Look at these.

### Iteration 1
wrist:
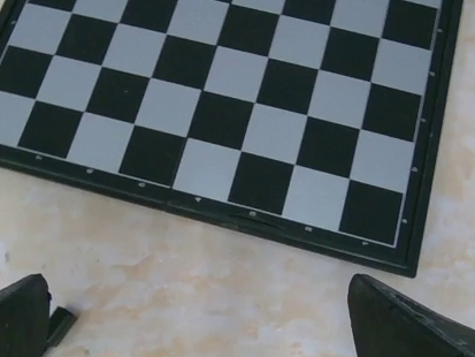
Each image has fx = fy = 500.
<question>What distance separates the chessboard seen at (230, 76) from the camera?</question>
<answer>343 mm</answer>
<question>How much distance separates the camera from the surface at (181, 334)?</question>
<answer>304 mm</answer>
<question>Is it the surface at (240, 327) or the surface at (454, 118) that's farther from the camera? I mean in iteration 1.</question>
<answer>the surface at (454, 118)</answer>
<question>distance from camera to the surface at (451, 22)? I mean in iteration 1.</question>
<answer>364 mm</answer>

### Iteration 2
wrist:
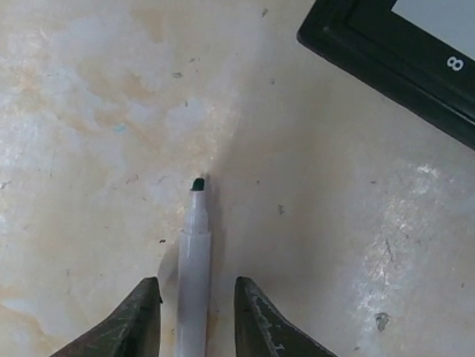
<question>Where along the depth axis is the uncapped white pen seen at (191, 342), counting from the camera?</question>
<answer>153 mm</answer>
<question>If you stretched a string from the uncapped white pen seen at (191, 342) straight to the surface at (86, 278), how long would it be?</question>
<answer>39 mm</answer>

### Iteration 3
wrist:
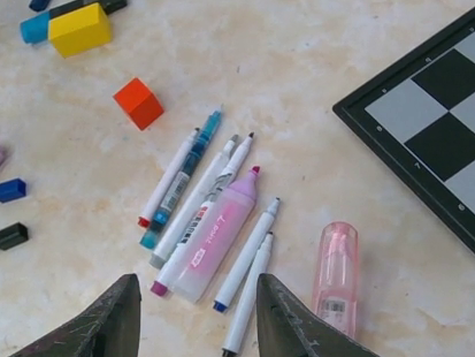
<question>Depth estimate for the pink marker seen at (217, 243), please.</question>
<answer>323 mm</answer>
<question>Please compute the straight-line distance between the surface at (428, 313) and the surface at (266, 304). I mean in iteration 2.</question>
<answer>57 mm</answer>
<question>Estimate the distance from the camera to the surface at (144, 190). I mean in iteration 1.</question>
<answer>314 mm</answer>
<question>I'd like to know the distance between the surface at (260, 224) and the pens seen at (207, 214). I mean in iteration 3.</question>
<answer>37 mm</answer>
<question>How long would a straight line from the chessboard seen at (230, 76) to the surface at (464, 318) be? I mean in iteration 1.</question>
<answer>217 mm</answer>
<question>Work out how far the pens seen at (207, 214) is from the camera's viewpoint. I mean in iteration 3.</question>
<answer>336 mm</answer>
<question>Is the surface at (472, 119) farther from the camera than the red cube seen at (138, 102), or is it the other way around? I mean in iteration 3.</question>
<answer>the red cube seen at (138, 102)</answer>
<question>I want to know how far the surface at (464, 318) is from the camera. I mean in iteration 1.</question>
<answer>314 mm</answer>
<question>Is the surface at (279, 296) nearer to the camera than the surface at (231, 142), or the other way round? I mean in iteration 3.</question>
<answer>the surface at (279, 296)</answer>
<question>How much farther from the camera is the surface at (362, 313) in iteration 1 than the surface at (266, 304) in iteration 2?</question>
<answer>22 mm</answer>
